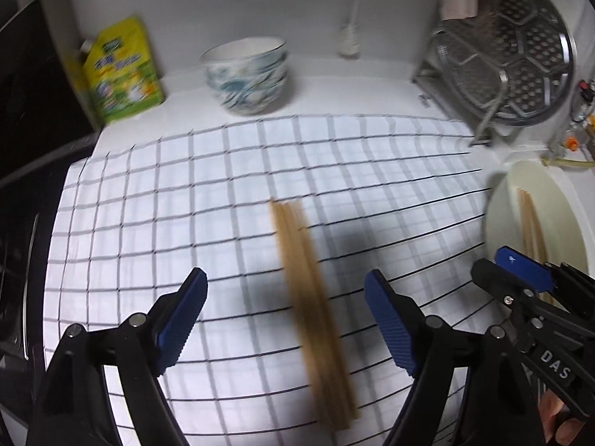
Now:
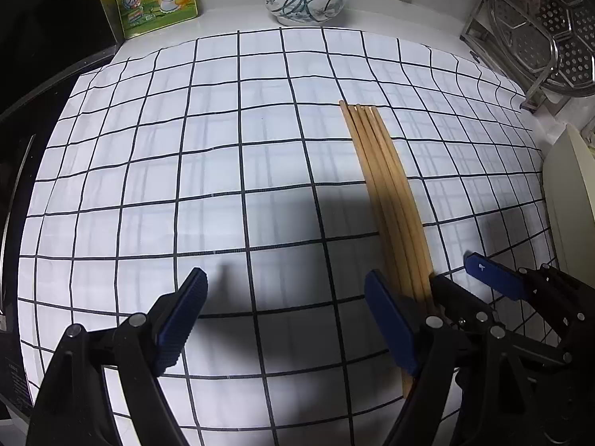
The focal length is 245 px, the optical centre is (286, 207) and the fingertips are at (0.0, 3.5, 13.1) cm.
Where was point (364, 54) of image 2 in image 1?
[295, 141]
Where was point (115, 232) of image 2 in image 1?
[116, 308]
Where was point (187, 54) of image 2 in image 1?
[153, 157]
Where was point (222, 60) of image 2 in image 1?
[180, 164]
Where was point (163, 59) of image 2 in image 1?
[134, 161]
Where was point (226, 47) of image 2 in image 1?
[182, 149]
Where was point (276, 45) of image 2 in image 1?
[220, 145]
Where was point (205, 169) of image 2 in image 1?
[171, 265]
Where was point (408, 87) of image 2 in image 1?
[335, 167]
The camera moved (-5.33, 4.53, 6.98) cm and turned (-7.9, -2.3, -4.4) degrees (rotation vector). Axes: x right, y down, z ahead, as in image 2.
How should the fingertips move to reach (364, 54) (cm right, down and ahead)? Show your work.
Match in image 1: (295, 141)
Lens distortion: too large to triangulate
Depth by eye ~ 22.5 cm
Right of the camera ~ 8.8 cm
Down from the camera ~ -17.1 cm
From the fingertips = (right, down, depth) - fingertips = (8.8, -17.1, 22.5) - (0.0, 3.5, 13.1) = (8.8, -20.6, 9.4) cm
Would the fingertips close on that exact spot? no
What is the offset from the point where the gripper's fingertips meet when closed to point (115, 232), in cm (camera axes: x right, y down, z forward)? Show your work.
Match in image 1: (116, 308)
Lens distortion: too large to triangulate
Depth by eye ~ 14.2 cm
Right of the camera ~ -12.1 cm
Down from the camera ~ 1.8 cm
From the fingertips = (right, down, depth) - fingertips = (-12.1, 1.8, 14.2) - (0.0, 3.5, 13.1) = (-12.1, -1.7, 1.1) cm
Would the fingertips close on that exact spot? no
